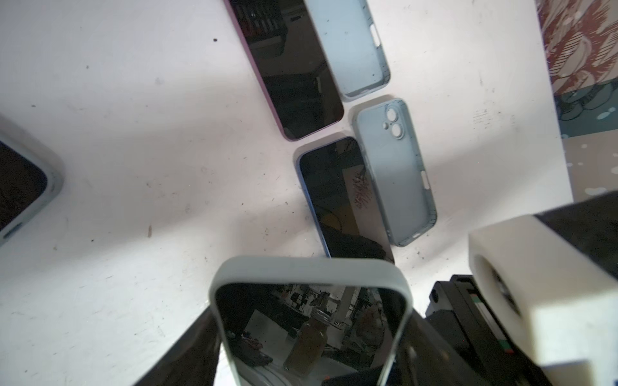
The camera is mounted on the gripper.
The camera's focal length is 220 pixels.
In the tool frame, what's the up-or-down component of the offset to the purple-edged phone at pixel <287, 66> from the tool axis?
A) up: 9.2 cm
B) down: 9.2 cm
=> A
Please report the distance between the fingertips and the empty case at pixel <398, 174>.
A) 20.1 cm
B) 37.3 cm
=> A
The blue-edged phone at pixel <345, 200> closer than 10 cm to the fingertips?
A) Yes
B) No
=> B
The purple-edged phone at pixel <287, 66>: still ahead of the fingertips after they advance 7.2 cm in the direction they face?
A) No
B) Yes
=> B
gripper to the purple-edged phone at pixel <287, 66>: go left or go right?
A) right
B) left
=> B
